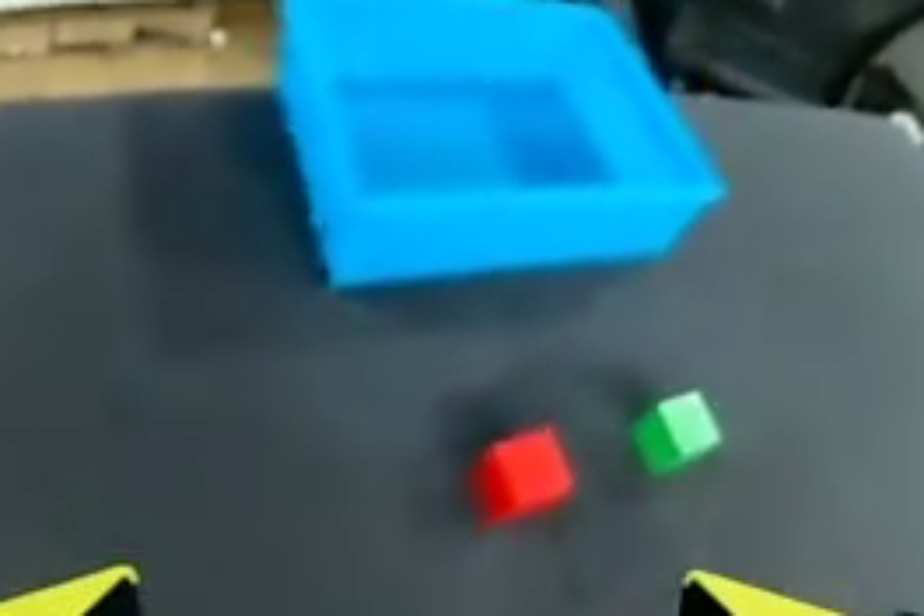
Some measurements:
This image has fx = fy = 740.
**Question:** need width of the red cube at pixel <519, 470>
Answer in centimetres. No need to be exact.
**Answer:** 5 centimetres

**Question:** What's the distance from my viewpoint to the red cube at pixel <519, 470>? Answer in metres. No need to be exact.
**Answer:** 0.31 metres

